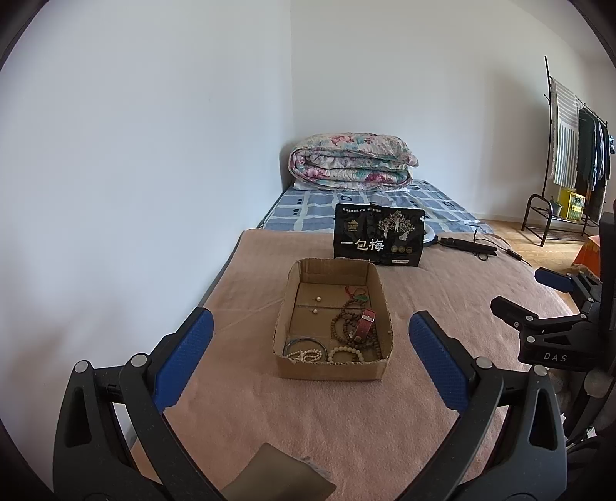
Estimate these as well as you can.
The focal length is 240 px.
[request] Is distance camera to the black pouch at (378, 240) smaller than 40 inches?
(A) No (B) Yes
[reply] (B) Yes
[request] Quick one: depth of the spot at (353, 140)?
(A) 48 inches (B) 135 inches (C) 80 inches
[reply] (A) 48 inches
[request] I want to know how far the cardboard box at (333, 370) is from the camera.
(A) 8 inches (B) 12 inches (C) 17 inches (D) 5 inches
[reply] (B) 12 inches
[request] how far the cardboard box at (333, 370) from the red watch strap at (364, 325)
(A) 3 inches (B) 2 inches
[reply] (A) 3 inches
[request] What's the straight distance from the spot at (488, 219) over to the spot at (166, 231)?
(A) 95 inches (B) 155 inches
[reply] (A) 95 inches
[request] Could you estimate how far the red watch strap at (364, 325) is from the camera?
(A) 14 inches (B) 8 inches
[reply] (A) 14 inches
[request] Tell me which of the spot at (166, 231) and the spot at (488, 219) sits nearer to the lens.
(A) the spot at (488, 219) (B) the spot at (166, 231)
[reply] (B) the spot at (166, 231)
